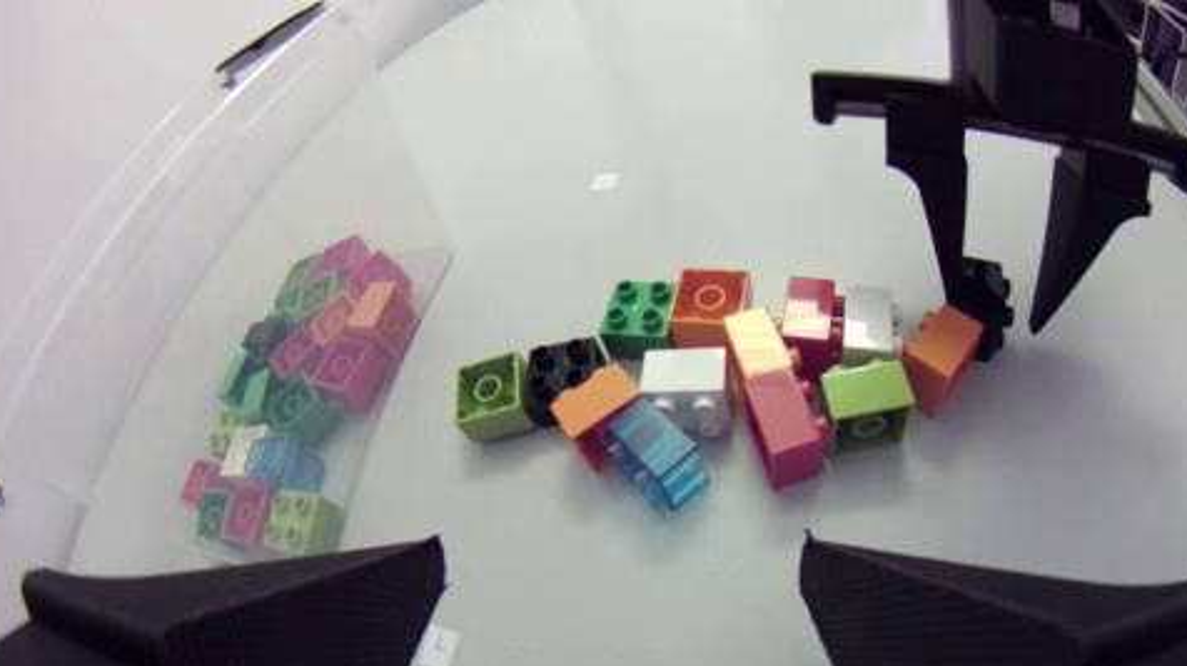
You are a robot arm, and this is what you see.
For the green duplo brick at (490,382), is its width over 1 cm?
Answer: yes
